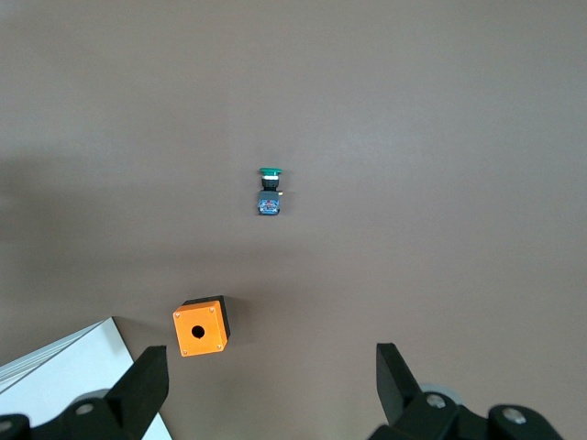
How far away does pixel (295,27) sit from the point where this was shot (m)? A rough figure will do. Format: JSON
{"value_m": 0.59}
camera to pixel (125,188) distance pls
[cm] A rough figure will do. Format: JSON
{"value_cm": 63}
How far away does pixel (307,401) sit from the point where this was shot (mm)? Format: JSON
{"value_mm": 665}
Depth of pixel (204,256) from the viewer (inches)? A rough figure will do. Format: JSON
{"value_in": 25}
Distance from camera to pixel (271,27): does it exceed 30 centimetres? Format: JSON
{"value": true}
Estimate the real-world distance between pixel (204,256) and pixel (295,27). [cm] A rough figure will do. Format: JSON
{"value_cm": 42}
